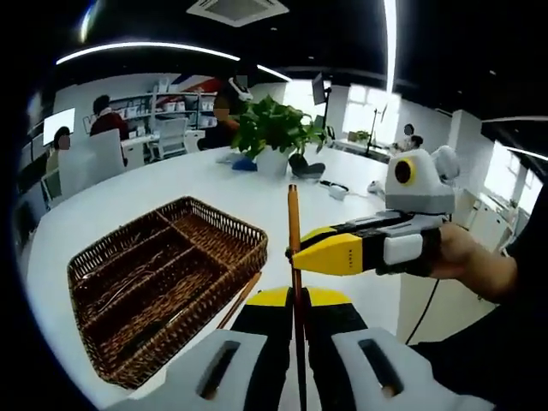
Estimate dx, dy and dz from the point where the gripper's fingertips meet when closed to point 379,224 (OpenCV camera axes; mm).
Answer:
(90, -37, 40)

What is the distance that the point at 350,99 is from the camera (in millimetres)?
4174

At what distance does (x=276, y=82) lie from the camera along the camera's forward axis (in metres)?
4.773

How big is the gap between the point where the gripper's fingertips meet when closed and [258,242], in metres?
0.191

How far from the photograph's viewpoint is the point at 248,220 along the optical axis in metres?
0.422

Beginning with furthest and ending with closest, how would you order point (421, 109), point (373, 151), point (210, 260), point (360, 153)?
1. point (421, 109)
2. point (360, 153)
3. point (373, 151)
4. point (210, 260)

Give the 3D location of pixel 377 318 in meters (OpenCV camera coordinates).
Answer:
(0.131, 0.165, 0.218)

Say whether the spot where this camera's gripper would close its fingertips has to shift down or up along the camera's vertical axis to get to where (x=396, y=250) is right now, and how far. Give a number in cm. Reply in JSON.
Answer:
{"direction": "up", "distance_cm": 2.1}

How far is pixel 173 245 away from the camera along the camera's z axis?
0.923 ft

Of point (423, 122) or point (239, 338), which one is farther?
point (423, 122)

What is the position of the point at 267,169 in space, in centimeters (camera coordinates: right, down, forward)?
(-9.4, -16.4, 69.6)

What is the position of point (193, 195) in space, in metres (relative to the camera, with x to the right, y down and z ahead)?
(-0.306, -0.048, 0.503)

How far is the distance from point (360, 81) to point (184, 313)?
219.61 inches

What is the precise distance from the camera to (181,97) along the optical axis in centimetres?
340.5

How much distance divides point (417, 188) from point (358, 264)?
0.097 metres

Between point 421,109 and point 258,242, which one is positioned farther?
point 421,109

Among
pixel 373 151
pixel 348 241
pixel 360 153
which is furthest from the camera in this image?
pixel 360 153

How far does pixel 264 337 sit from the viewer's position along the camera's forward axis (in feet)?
0.198

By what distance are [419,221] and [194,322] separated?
10.44 inches

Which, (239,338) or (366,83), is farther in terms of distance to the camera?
(366,83)

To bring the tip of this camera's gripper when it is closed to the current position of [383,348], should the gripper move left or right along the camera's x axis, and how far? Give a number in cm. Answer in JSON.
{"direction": "right", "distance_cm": 3.7}

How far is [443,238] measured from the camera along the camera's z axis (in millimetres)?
132

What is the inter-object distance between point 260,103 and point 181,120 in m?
2.085

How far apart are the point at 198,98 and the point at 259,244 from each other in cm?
383.9

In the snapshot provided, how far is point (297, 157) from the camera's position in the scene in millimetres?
737

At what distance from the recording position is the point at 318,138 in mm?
702

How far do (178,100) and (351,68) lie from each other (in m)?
4.487
